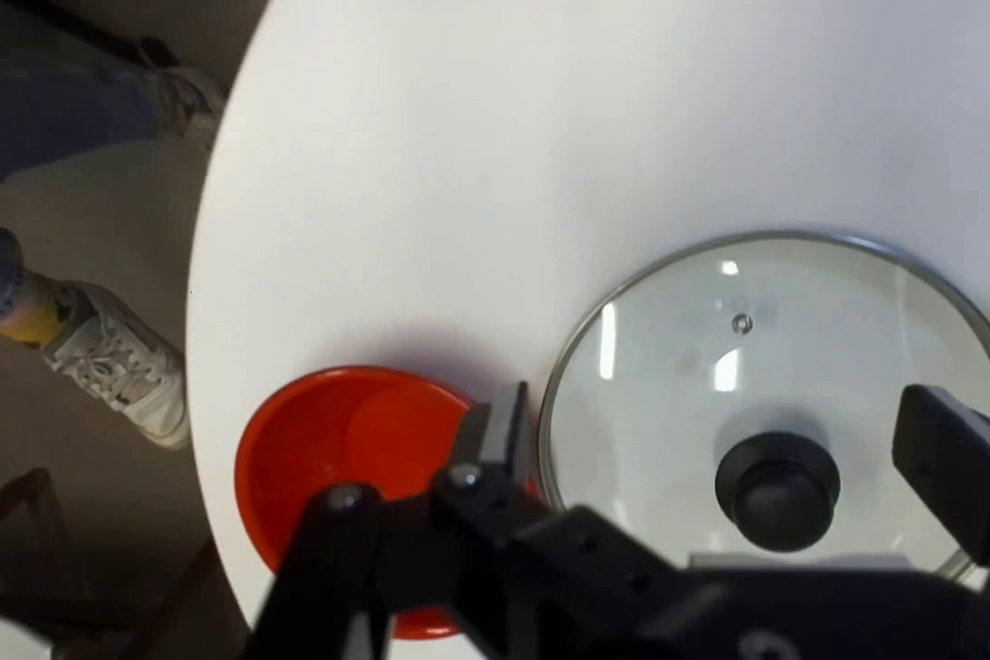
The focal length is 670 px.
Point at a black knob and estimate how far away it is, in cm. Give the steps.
Location: (776, 482)
Opposite edges: (739, 529), (821, 447)
Apparent size = √((821 - 739)² + (529 - 447)²) = 116 px
Actual size ≈ 5.6 cm
Depth = focal length × actual size / apparent size = 670 × 5.6 / 116 = 32.3 cm
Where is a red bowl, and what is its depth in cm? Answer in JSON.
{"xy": [357, 424], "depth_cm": 39.0}
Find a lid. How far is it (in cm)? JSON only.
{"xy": [735, 369], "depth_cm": 35.4}
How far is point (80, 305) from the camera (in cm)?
88.6
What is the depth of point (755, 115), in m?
0.311
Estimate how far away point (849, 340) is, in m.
0.342
